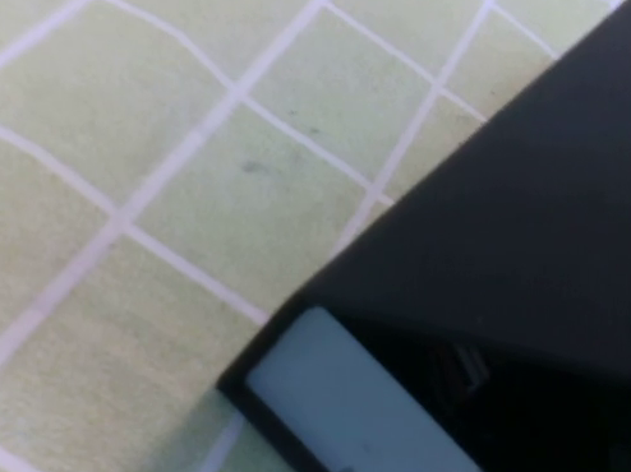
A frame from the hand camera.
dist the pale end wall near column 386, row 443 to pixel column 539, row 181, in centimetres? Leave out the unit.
5.0
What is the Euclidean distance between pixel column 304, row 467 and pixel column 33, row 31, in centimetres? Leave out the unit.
10.4
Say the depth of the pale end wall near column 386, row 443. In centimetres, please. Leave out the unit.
11.7
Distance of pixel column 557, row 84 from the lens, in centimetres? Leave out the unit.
16.4
